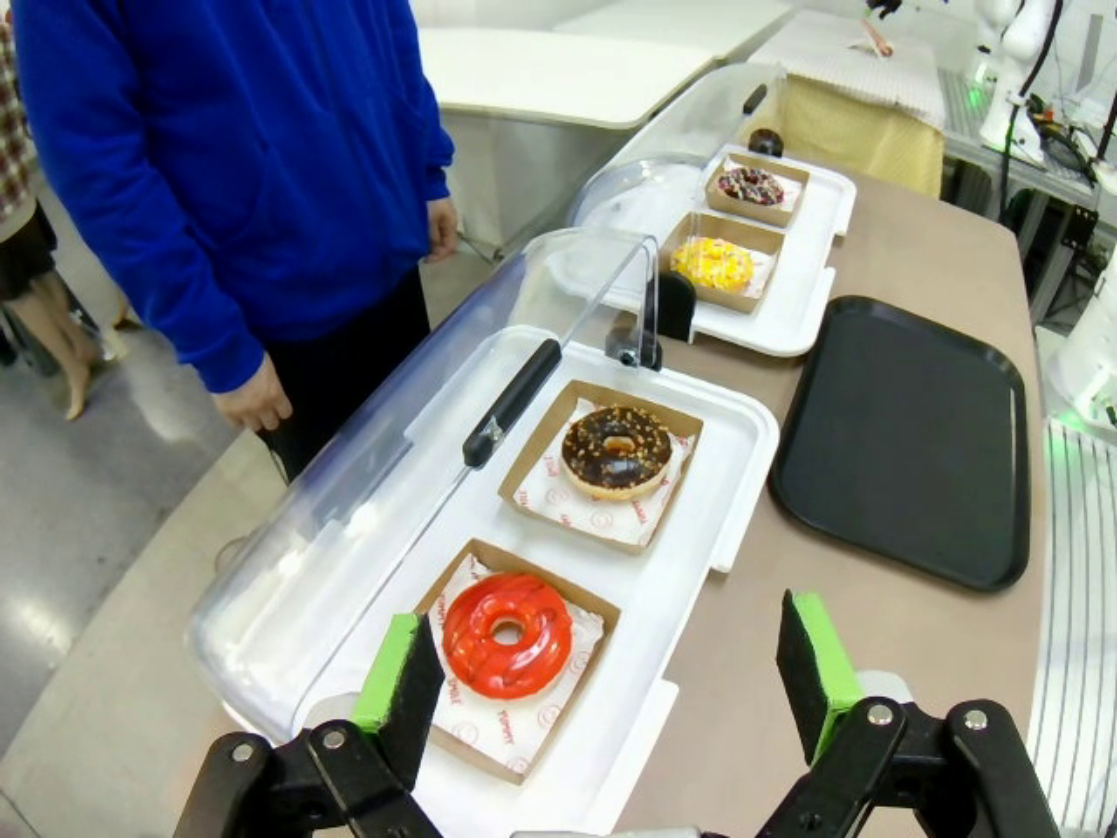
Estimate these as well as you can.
The 3D distance between the small brown cardboard tray at (498, 559) and the black tray at (901, 461) comes to 38.8 cm.
To fit around the chocolate donut at (618, 446), the fingers should spread 9.1 cm.
The red donut at (501, 671) measures 8.8 cm across.
Seen from the camera, the chocolate donut at (618, 446) lies at a depth of 53.6 cm.
